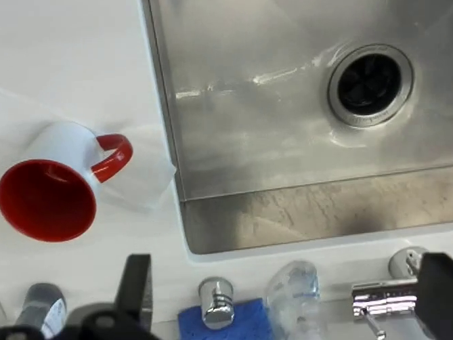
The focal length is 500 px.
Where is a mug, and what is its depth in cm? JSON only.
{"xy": [53, 179], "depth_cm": 52.9}
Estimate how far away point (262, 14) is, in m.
0.650
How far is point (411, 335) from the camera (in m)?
0.605
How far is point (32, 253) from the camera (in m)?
0.611
